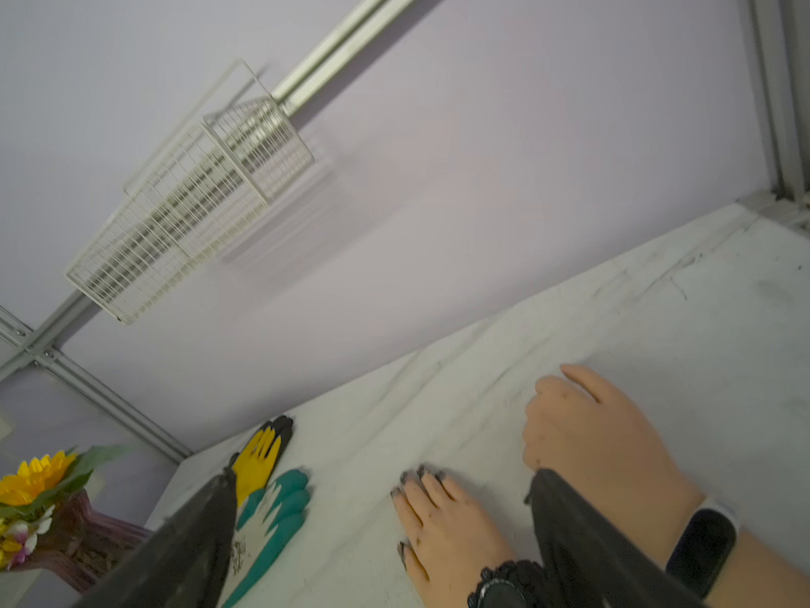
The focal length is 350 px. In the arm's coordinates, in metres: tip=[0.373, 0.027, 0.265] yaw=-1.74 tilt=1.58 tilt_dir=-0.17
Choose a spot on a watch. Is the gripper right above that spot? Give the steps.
Watch: at (505, 586)
Spot straight below the gripper: below the image
Error right in the image: about -0.032 m
Error up in the image: about 0.063 m
Image right, in the arm's axes = (cos(yaw), sin(yaw)) = (cos(-1.74), sin(-1.74)) = (-0.168, -0.986)
Image up, in the arm's axes = (-sin(yaw), cos(yaw)) = (0.986, -0.168)
Move = error right * image right + error up * image up = -0.032 * (-0.168, -0.986) + 0.063 * (0.986, -0.168) = (0.067, 0.021) m
Target = tip + move = (0.373, 0.027) + (0.067, 0.021) = (0.440, 0.048) m
Distance to move = sqrt(0.067^2 + 0.021^2) = 0.070 m
Lined up (within 0.02 m)? 0.070 >= 0.02, so no
